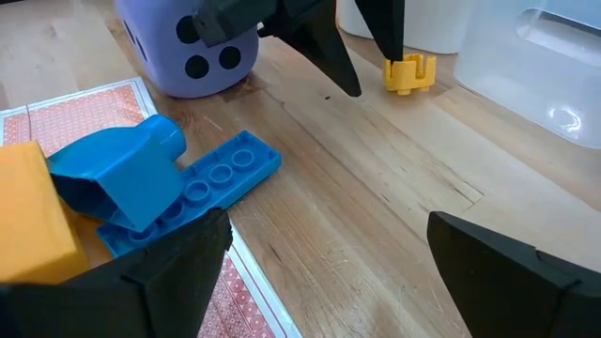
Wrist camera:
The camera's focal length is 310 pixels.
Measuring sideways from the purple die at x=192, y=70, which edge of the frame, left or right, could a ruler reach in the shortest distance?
left
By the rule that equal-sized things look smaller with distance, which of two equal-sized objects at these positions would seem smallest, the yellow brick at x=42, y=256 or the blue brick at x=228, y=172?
the blue brick
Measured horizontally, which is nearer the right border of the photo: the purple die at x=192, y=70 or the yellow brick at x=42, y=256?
the purple die
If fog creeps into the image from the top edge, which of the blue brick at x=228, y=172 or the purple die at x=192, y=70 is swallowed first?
the purple die
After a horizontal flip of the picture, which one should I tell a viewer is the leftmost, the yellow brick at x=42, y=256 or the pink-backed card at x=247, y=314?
the pink-backed card
